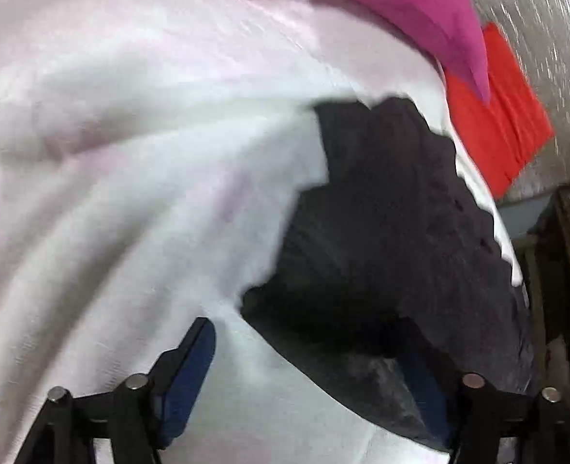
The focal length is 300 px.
What is the distance between the camera and the point at <101, 93>? Give it in m. Reply in plain English.
0.111 m, roughly.
Guess how far the point at <62, 164> is from the lens. Give it in m. Reply in plain English.
Roughly 0.093 m from the viewpoint.
Locate the white bedspread with one point. Not visible? Then just say "not visible".
<109, 202>
